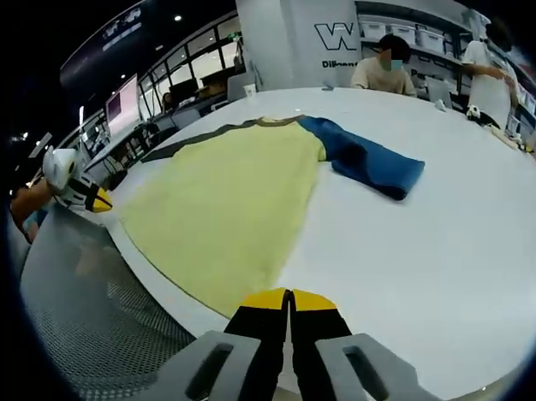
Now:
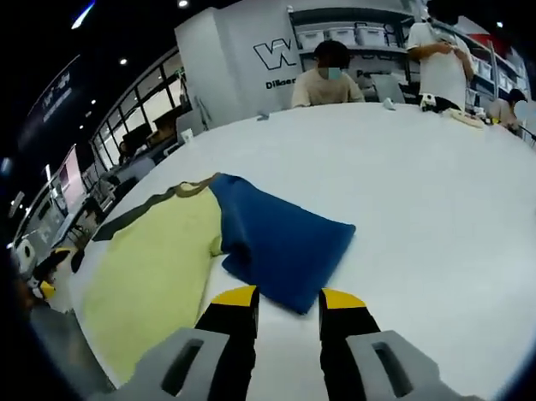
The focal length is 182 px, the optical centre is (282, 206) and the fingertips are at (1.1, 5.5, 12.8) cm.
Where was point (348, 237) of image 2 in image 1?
[419, 167]
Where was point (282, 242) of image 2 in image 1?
[376, 159]
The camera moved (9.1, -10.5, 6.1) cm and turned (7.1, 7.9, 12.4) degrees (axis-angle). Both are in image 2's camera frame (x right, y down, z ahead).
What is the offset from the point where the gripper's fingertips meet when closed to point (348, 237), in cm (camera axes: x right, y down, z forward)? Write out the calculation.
In image 1: (419, 167)
Lens distortion: too large to triangulate
Depth by eye ≈ 18.7 cm
Right of the camera ≈ 7.2 cm
Down from the camera ≈ 3.3 cm
From the fingertips = (right, down, depth) - fingertips = (7.2, 3.3, 18.7) - (1.1, 5.5, 12.8) = (6.1, -2.2, 5.9) cm
Between the fingers? no
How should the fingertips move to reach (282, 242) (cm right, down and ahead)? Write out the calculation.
In image 1: (376, 159)
Lens distortion: too large to triangulate
Depth by eye ≈ 20.5 cm
Right of the camera = (x - centre x) * depth / focal length = (282 - 282) * 20.5 / 182 = 0.0 cm
Down from the camera = (y - centre y) * depth / focal length = (242 - 206) * 20.5 / 182 = 4.1 cm
From the fingertips = (right, down, depth) - fingertips = (0.0, 4.1, 20.5) - (1.1, 5.5, 12.8) = (-1.1, -1.4, 7.7) cm
Between the fingers? no
